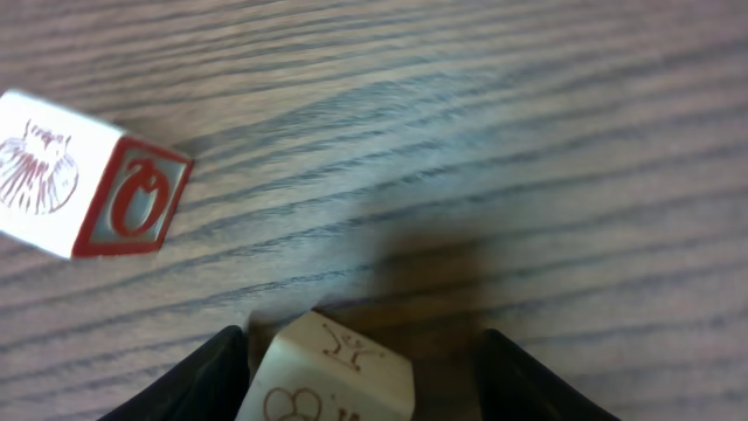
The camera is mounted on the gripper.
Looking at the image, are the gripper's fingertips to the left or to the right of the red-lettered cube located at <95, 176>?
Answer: right
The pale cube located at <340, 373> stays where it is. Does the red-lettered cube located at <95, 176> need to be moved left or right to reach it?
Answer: right
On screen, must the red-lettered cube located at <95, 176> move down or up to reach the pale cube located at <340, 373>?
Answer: down
